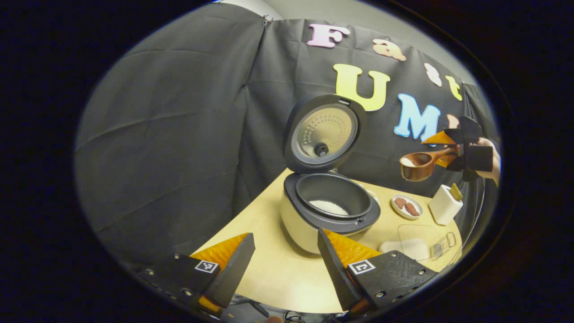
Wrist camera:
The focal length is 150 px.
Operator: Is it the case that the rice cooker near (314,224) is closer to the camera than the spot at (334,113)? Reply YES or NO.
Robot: YES
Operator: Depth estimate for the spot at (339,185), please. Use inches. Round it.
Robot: The depth is 18 in.
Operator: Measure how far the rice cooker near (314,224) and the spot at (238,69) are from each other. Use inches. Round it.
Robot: About 39 in apart.
